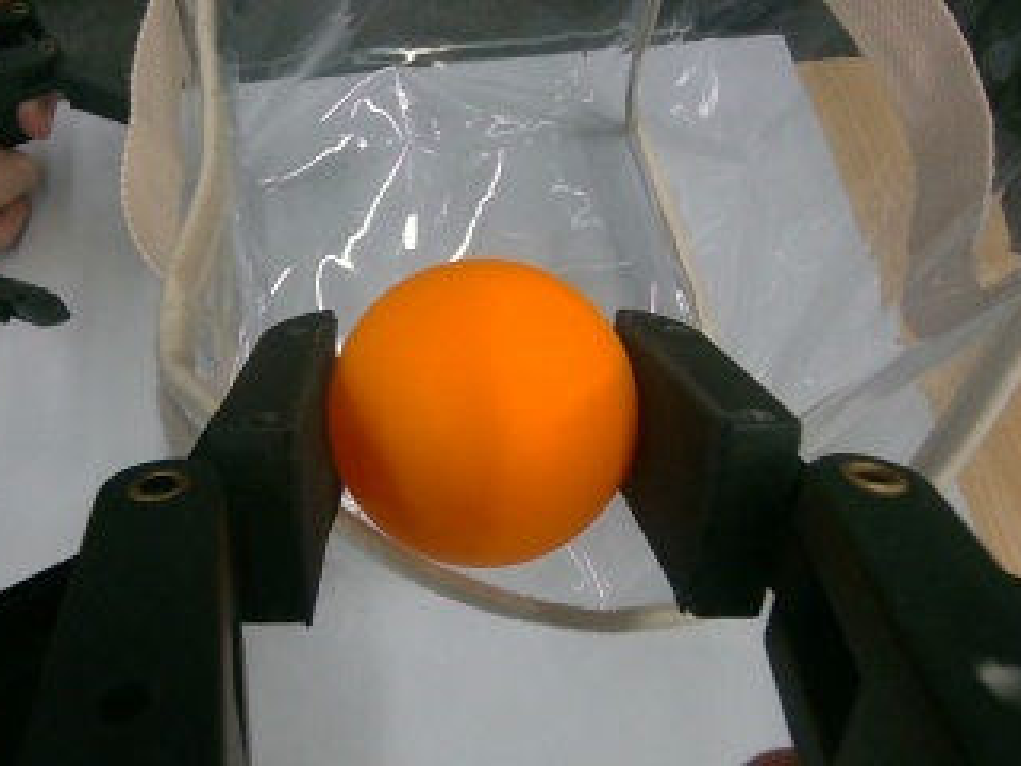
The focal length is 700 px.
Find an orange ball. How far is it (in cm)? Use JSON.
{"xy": [480, 394], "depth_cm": 8.7}
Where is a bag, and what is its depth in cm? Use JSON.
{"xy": [805, 177], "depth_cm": 38.7}
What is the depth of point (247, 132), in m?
0.38
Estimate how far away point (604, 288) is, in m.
0.36
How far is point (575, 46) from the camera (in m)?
0.41
